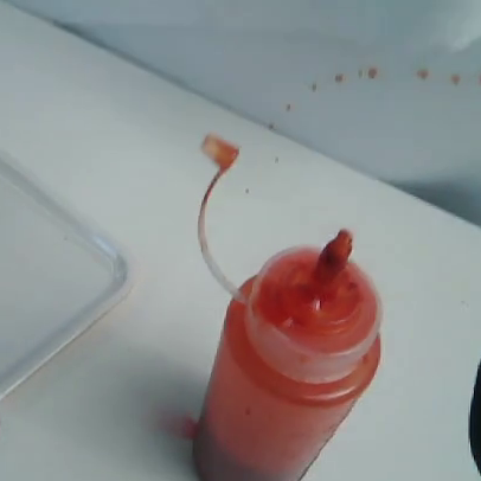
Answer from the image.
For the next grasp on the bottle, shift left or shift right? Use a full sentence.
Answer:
In the photo, the bottle is found to the right of the gripper.
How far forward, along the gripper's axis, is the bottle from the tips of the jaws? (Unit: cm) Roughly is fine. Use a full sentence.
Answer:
Projected onto the approach axis, the distance from the fingertips to the bottle comes to 10 cm.
